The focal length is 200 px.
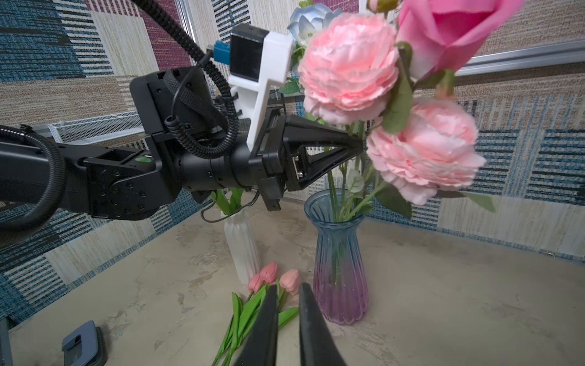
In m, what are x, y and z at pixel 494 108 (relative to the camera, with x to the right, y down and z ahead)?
(0.439, -0.144, 0.438)

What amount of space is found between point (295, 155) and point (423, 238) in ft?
1.71

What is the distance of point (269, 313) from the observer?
0.244 ft

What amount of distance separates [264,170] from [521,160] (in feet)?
1.92

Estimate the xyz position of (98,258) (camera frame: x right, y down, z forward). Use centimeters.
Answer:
(-61.5, 23.4, 66.2)

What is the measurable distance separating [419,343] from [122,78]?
1.00 meters

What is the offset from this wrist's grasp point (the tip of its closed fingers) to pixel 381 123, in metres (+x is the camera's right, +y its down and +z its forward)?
(0.069, -0.091, 0.059)

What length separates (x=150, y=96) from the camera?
196 millimetres

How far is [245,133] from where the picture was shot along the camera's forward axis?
8.57 inches

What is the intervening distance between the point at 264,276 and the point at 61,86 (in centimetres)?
72.1

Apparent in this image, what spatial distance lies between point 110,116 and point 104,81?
105mm

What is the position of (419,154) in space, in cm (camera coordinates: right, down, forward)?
(8.9, -1.7, 14.1)

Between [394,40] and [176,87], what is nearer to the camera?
[394,40]

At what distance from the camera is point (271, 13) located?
1.985ft

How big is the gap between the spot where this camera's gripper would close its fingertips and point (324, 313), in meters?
0.38

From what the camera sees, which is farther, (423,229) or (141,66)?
(141,66)

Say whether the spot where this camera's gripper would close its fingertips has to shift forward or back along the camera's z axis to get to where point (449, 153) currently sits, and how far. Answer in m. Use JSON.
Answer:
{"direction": "forward", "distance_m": 0.036}

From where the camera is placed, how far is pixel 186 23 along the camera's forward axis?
0.79 meters

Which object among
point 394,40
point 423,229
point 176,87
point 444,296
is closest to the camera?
point 394,40

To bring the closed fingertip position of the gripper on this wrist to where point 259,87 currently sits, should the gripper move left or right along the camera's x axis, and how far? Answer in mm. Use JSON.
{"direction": "left", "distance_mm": 25}

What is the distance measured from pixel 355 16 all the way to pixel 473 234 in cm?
64.0

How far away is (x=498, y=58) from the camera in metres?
0.38

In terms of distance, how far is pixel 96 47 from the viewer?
1.977ft

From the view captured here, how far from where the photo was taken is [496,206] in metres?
0.49

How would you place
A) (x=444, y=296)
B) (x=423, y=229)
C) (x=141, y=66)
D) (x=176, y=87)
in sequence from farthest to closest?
(x=141, y=66)
(x=423, y=229)
(x=444, y=296)
(x=176, y=87)

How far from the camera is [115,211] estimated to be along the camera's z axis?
22.0 centimetres
